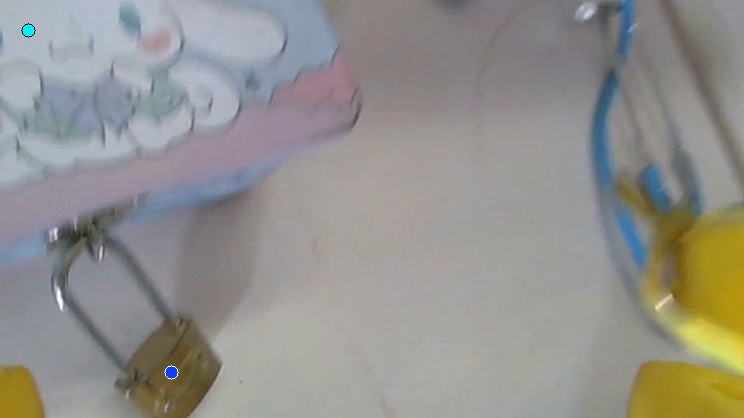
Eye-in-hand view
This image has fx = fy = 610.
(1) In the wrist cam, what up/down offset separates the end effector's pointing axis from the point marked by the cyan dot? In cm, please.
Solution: 3.9 up
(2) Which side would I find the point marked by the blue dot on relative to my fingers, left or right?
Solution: left
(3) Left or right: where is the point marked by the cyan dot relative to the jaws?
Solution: left
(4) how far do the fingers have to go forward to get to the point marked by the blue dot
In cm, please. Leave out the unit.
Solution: 7.5
